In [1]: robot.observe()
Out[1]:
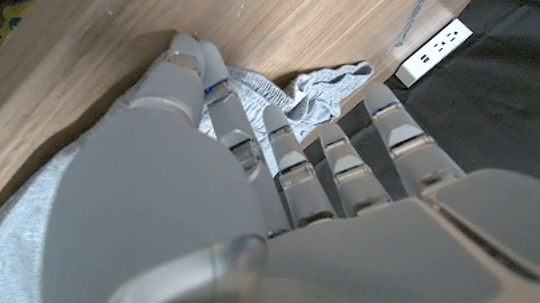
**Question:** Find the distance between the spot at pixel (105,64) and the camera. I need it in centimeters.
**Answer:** 12.4 centimeters

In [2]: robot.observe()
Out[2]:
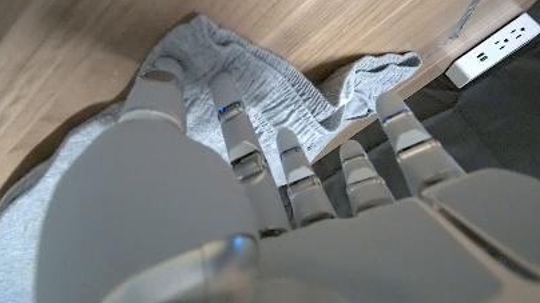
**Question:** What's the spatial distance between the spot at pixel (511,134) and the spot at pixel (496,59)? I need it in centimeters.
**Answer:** 14.8 centimeters

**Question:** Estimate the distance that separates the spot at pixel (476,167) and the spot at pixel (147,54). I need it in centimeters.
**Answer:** 75.3 centimeters

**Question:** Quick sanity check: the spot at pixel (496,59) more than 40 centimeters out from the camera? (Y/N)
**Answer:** Y

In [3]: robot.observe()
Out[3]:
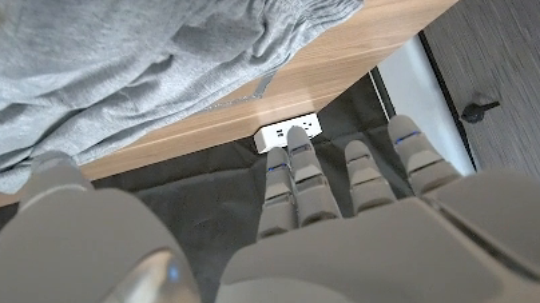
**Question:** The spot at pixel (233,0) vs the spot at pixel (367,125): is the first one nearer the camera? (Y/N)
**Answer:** Y

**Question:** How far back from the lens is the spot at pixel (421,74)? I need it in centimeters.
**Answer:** 157.9 centimeters

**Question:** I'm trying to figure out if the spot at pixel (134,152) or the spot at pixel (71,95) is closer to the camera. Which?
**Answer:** the spot at pixel (71,95)

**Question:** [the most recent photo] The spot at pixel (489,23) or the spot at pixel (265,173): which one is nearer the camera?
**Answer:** the spot at pixel (265,173)

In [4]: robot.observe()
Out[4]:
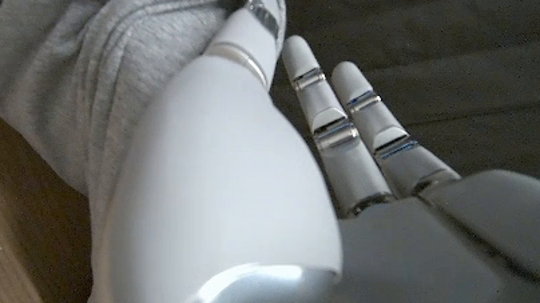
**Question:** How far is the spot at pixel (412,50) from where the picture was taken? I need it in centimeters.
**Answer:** 51.6 centimeters

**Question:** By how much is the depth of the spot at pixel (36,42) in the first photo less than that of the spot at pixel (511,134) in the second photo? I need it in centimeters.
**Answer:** 58.6 centimeters

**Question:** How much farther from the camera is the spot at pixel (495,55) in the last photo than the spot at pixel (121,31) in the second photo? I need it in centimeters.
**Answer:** 39.5 centimeters

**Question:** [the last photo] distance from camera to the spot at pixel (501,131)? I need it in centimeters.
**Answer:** 55.5 centimeters

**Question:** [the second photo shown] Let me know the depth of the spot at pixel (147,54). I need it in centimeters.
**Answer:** 13.8 centimeters

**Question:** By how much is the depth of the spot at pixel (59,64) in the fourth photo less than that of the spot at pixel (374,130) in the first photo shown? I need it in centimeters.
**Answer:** 67.7 centimeters

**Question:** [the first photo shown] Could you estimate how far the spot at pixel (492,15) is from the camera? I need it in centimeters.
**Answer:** 73.9 centimeters

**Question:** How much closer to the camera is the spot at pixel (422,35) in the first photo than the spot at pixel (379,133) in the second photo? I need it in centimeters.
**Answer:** 13.0 centimeters

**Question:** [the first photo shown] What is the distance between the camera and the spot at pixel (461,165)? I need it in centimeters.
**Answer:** 74.1 centimeters

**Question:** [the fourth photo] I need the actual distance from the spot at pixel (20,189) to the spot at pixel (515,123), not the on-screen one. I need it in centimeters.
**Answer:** 69.0 centimeters

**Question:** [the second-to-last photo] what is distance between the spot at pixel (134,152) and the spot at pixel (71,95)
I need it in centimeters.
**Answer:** 34.5 centimeters

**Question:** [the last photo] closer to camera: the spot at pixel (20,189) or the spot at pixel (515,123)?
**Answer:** the spot at pixel (20,189)

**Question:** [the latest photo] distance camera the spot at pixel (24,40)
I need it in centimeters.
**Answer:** 11.6 centimeters

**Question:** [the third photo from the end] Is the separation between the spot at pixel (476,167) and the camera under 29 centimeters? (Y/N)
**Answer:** N

